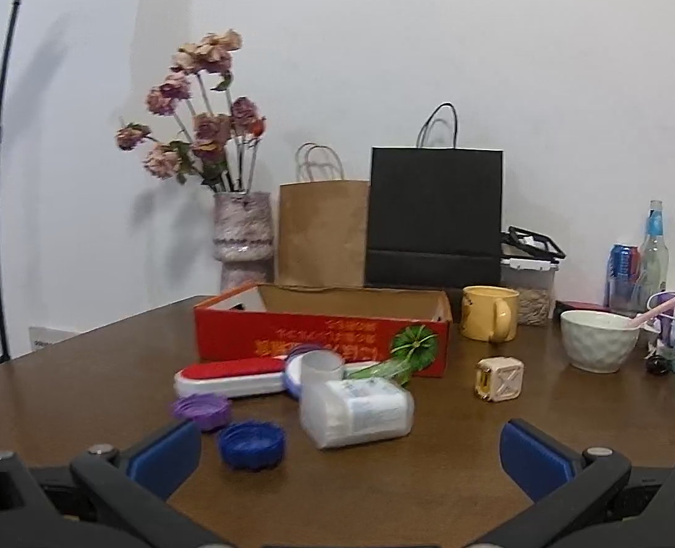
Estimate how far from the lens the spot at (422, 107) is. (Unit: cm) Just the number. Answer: 92.5
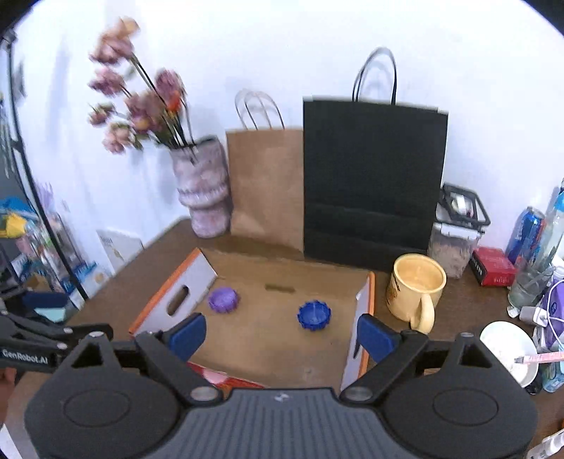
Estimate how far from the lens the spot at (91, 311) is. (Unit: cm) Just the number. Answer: 46.4
